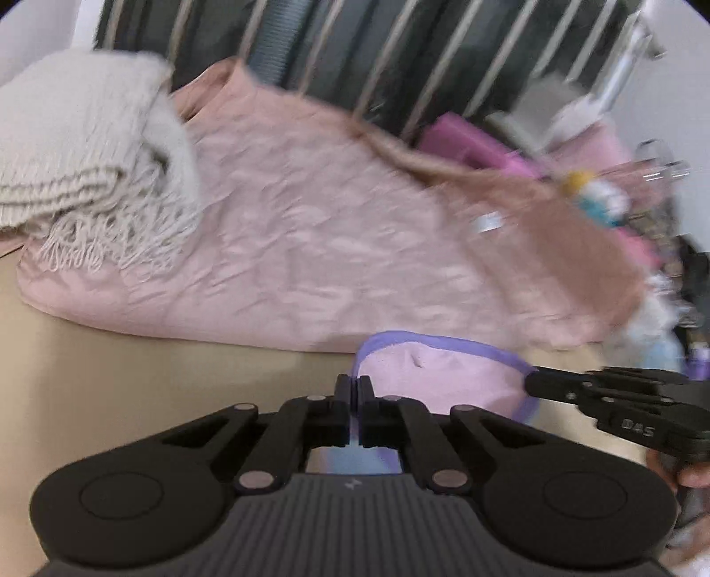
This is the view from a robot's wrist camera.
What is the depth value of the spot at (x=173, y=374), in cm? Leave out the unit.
17.2

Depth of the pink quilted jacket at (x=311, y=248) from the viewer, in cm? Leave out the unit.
29.4

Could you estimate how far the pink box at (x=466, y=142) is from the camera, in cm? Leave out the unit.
59.2

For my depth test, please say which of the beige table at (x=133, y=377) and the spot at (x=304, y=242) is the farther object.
spot at (x=304, y=242)

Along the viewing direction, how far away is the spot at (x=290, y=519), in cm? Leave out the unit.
4.8

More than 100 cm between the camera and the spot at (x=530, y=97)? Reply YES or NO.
NO

